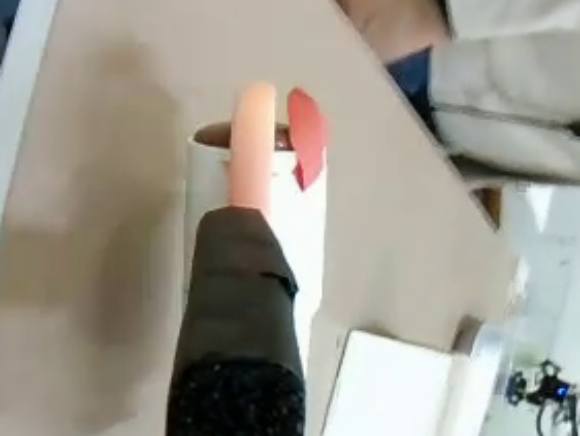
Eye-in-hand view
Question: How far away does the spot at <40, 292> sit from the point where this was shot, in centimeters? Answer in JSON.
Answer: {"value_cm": 22.4}

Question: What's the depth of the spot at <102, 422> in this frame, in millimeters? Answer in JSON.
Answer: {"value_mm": 266}

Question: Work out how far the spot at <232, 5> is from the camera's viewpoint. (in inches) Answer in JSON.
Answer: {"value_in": 11.7}

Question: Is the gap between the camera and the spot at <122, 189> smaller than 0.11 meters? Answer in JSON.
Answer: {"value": false}

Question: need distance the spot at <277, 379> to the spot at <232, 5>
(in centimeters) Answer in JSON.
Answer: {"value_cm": 23.2}

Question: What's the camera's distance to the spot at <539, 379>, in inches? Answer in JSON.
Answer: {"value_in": 92.7}

